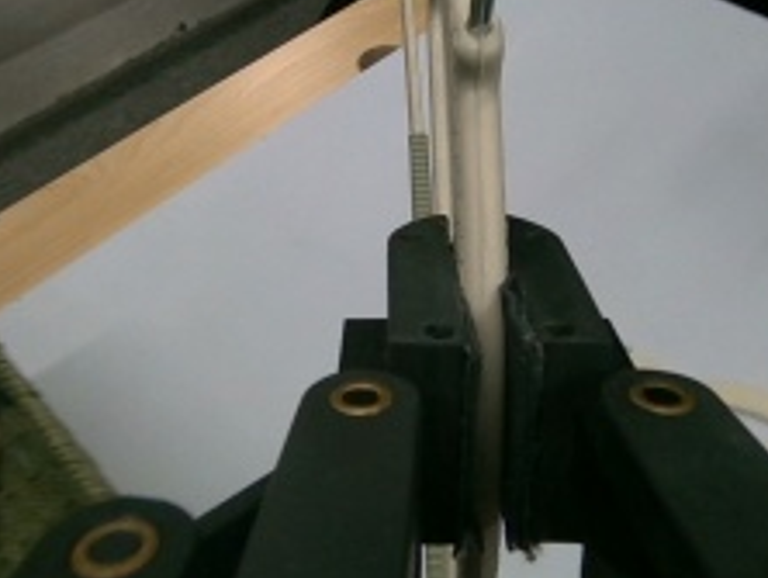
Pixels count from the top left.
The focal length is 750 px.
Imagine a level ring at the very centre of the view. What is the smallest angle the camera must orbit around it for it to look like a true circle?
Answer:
roughly 36°
